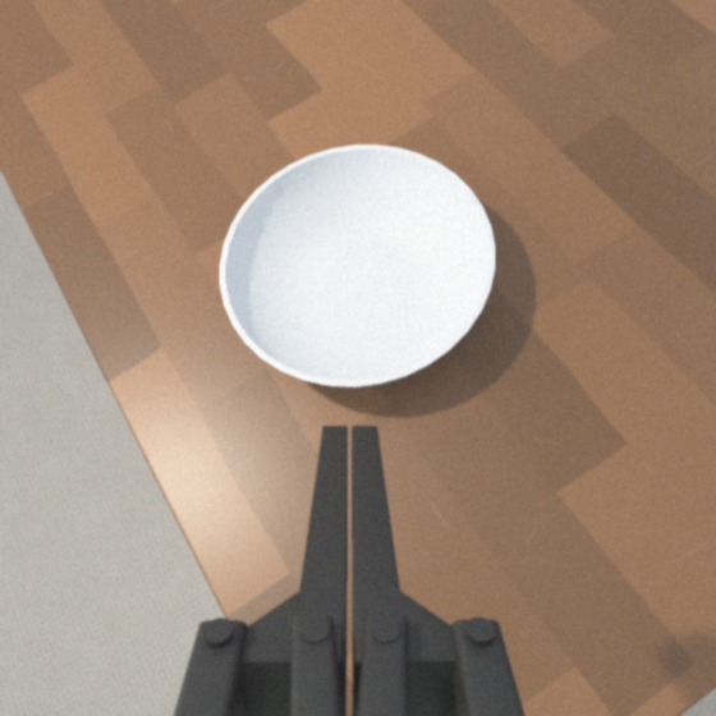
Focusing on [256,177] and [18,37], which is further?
[18,37]

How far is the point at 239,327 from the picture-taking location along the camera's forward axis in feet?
1.108

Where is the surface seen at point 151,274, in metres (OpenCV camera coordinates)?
(-0.138, -0.056, 0.408)

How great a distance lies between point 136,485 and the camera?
1160 millimetres

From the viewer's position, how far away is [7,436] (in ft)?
4.037

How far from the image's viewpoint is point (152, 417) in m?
0.369

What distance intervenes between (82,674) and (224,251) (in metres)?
0.996

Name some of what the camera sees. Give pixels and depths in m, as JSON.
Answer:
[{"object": "bowl", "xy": [357, 265], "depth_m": 0.387}]

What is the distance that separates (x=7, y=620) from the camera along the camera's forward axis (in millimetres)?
1094

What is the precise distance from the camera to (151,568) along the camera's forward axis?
3.603ft

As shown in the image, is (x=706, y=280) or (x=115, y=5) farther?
(x=115, y=5)

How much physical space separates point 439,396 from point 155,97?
32.2cm

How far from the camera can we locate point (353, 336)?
1.209 feet

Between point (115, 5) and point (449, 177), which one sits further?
point (115, 5)

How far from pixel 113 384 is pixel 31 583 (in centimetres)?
94.3

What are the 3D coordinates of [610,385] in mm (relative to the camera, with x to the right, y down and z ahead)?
(142, 15, 343)

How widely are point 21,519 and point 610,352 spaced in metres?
1.171

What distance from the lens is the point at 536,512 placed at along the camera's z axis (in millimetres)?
322
